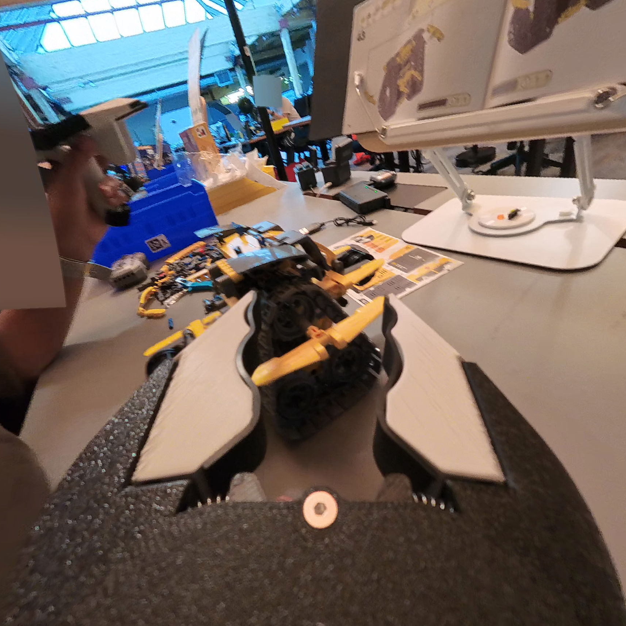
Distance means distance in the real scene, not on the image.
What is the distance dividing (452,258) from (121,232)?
63.0cm

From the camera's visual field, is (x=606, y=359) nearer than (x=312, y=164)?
Yes

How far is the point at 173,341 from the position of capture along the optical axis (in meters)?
0.236

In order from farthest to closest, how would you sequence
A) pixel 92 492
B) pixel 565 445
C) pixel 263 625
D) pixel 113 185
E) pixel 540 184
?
pixel 540 184 > pixel 113 185 > pixel 565 445 > pixel 92 492 > pixel 263 625

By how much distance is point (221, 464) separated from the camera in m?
0.064

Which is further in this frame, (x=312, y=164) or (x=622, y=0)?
(x=312, y=164)

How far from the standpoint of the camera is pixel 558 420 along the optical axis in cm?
17.1

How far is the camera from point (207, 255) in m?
0.584

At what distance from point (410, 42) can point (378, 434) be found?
1.245 ft

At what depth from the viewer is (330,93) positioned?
1.323 ft

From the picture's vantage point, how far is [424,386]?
0.263 ft

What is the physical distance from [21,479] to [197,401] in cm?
29.3

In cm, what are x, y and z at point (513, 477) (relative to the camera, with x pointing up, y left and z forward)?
(-3.4, -4.2, 5.8)

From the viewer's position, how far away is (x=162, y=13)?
5302mm

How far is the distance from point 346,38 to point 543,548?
0.493 m

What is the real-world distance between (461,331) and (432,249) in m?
0.162

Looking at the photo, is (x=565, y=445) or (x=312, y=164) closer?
(x=565, y=445)

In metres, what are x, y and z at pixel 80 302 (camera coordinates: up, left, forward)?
(0.020, 0.454, 0.599)

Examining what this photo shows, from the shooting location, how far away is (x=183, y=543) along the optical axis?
0.155 ft

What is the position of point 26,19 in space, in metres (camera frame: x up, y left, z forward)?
(4.139, 4.039, 4.506)

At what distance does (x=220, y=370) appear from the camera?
3.47 inches

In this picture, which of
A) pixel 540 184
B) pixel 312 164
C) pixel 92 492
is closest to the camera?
pixel 92 492

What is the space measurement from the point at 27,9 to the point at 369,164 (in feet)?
17.382
